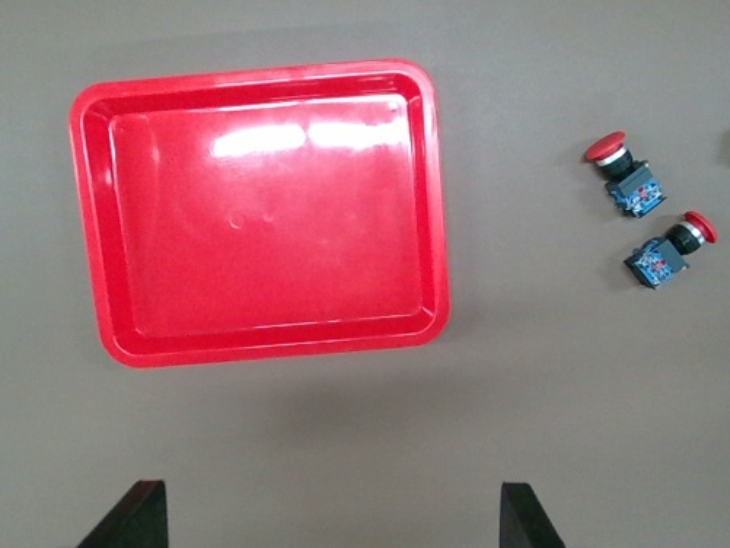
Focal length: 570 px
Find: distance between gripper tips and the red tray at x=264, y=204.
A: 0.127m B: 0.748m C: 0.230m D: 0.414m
D
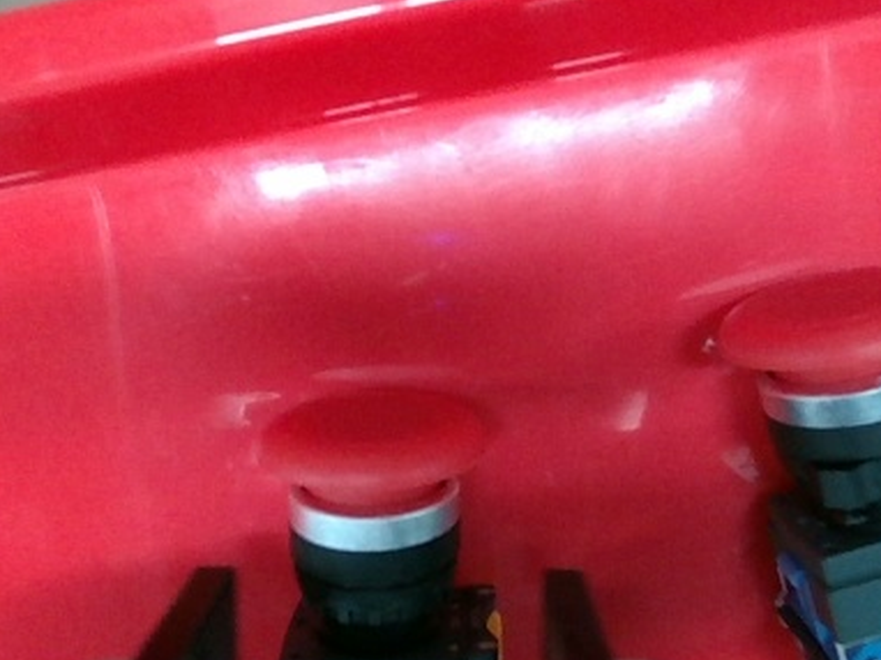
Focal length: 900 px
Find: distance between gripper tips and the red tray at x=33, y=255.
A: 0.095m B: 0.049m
A
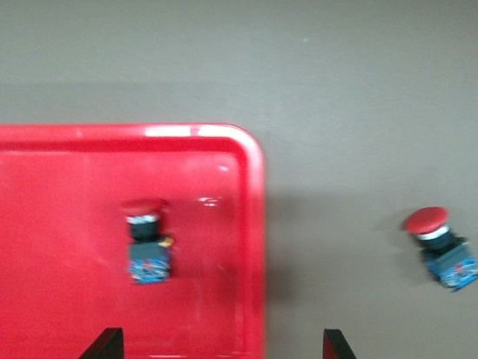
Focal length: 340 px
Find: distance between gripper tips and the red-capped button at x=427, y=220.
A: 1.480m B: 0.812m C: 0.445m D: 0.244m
D
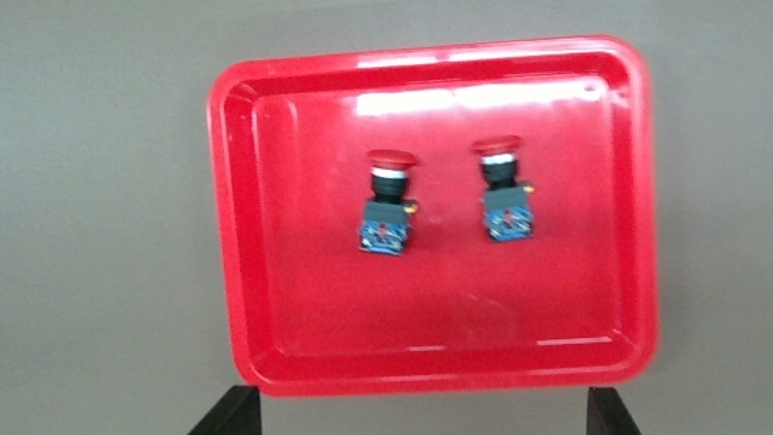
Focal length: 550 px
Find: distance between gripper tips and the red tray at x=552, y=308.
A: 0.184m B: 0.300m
B
